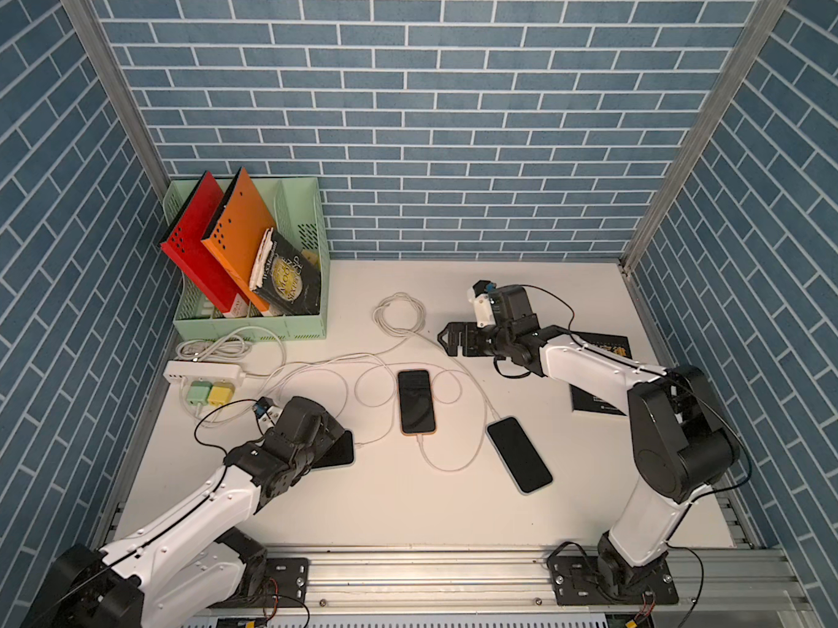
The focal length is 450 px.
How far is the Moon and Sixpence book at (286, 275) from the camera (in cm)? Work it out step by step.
Opposite edges: (283, 312), (289, 238)
True size ~ 16.7 cm
Apparent size = sqrt((289 - 283)**2 + (312 - 238)**2) = 74 px
Distance = focal length * true size / apparent size = 450 * 16.7 / 74 = 101.6 cm
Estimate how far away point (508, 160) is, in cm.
103.1
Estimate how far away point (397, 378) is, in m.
0.995
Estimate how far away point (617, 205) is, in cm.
113.3
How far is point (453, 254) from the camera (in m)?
1.258
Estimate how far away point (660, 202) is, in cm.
110.1
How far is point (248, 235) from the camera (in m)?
0.966
